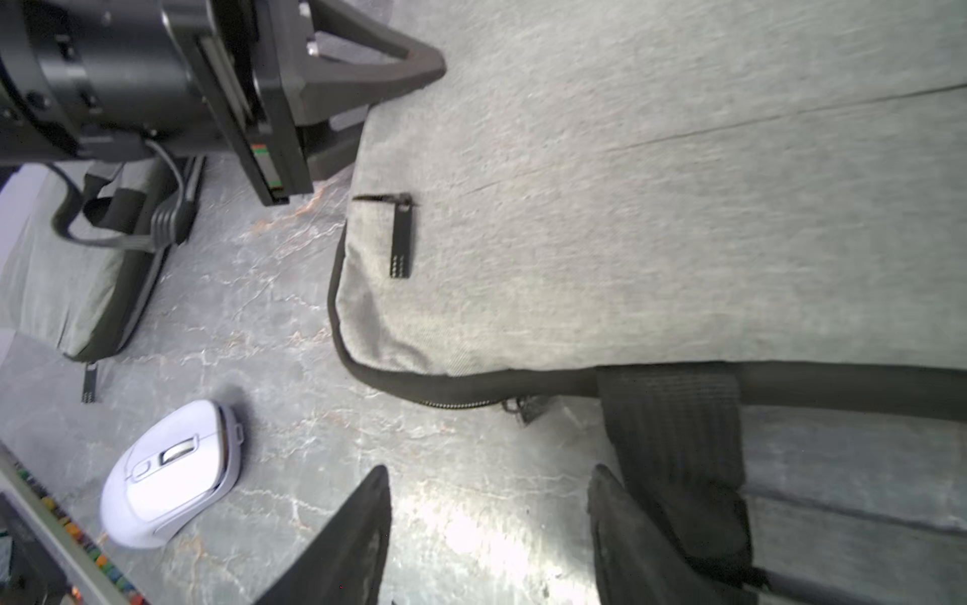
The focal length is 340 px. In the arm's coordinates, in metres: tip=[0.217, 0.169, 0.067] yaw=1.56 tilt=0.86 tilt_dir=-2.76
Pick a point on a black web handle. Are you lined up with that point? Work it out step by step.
Black web handle: at (676, 418)
Going straight down, the gripper lands at: (538, 466)
Gap right in the picture ≈ 0.052 m
Gap up in the picture ≈ 0.019 m
Picture right, in the arm's axes = (cos(yaw), sin(yaw)) = (cos(1.56), sin(1.56)) = (0.011, 1.000)
Picture up, in the arm's axes = (-sin(yaw), cos(yaw)) = (-1.000, 0.011)
Move = gap right × picture right + gap up × picture up = 0.052 × (0.011, 1.000) + 0.019 × (-1.000, 0.011) = (-0.018, 0.052) m
New position = tip + move = (0.217, 0.169) + (-0.018, 0.052) = (0.199, 0.221) m
Distance to move = √((-0.018)² + 0.052²) = 0.055 m
Lined up (within 0.02 m)? 0.055 ≥ 0.02, so no
